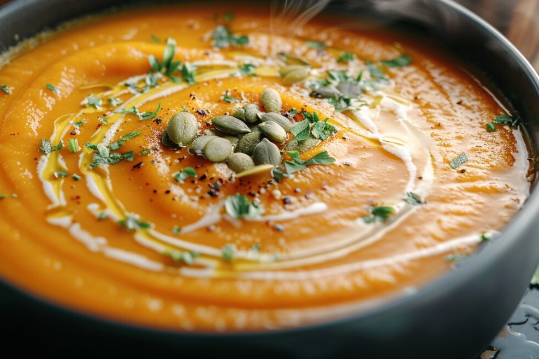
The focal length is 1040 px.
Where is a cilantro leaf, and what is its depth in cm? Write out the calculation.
Position in the image: (242, 207)
Edge pixels: (224, 203), (262, 211)
Apparent span = sqrt((262 - 224)^2 + (211 - 203)^2) = 39 px
Actual span ≈ 1.3 cm
Depth = focal length * actual span / apparent span = 1040 * 1.3 / 39 = 34.7 cm
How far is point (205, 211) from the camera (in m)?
0.344
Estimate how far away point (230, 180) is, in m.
0.357
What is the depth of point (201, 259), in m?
0.326
